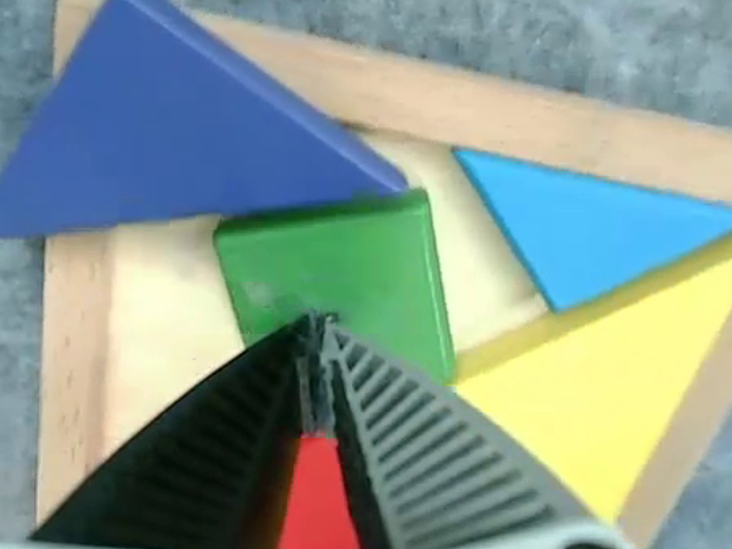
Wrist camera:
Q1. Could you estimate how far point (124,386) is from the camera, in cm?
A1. 14.1

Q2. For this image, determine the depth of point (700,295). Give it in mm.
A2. 120

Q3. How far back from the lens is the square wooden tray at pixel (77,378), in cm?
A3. 13.3

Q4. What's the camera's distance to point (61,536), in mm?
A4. 81

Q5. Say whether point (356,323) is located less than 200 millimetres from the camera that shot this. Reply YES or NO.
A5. YES

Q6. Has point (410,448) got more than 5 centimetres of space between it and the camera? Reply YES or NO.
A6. YES

